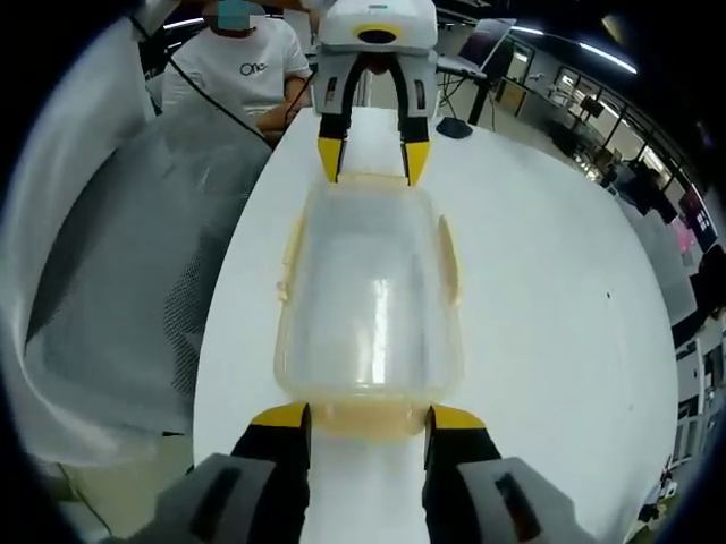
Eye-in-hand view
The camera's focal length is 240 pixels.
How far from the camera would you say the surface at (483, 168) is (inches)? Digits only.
14.3
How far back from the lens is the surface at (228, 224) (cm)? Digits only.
27.3
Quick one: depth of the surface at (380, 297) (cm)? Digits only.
20.4
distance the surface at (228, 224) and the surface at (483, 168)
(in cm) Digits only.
43.4
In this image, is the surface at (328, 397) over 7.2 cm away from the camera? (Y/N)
Y
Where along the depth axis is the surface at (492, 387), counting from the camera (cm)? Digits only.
19.1
